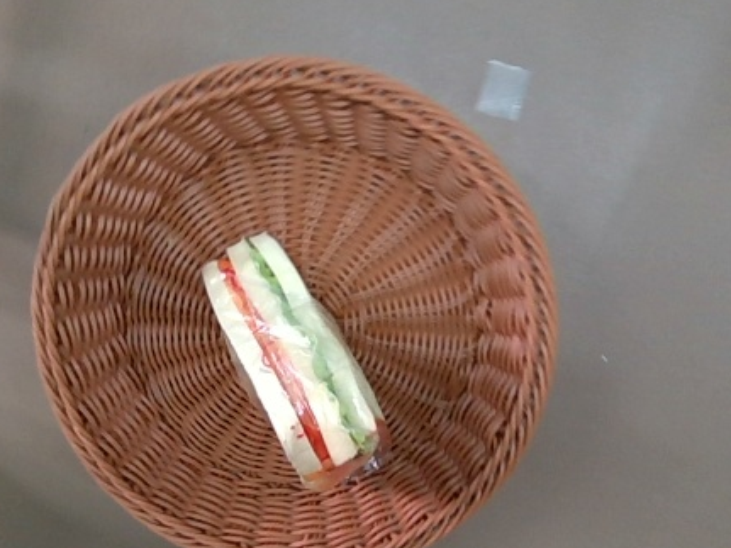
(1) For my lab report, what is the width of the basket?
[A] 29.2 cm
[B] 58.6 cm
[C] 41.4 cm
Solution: A
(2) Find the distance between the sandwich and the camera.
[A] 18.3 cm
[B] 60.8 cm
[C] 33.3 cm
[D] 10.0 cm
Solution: C
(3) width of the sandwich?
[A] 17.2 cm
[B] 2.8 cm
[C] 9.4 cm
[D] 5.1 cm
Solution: D
